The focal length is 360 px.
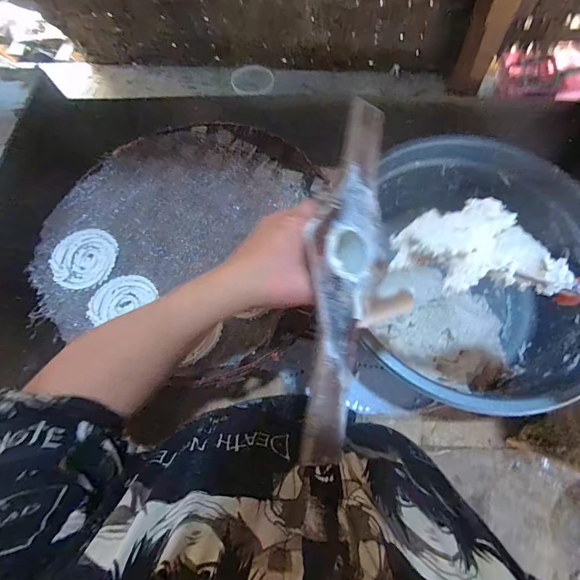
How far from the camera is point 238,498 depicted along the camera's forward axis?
26.1 centimetres

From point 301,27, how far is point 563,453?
2.732ft

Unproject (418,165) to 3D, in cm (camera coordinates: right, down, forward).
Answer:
(21.7, -21.1, 58.1)

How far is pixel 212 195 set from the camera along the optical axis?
0.516 meters

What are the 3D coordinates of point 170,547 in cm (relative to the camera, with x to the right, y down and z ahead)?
(-6.6, 14.3, 22.3)

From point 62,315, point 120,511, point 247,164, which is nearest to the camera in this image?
point 120,511

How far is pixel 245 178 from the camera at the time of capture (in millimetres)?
517

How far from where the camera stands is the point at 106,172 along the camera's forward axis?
21.01 inches

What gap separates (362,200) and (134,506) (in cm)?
25.5

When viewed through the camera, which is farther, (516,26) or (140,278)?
(516,26)

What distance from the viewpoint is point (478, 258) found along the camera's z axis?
21.3 cm

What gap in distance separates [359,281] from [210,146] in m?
0.395

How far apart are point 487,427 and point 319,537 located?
1.438 ft

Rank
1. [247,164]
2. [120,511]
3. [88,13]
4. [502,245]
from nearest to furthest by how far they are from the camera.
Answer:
1. [502,245]
2. [120,511]
3. [247,164]
4. [88,13]

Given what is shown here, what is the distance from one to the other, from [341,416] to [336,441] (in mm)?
15

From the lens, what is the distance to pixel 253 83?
0.720 meters

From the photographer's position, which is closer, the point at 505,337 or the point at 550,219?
the point at 550,219

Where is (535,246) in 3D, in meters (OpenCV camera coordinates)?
(0.152, -0.027, 0.213)

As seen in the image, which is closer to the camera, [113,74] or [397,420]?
[397,420]

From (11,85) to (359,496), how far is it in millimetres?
722

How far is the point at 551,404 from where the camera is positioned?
0.426 m

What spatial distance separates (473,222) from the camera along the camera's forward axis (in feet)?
0.687

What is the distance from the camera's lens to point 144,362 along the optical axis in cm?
29.5
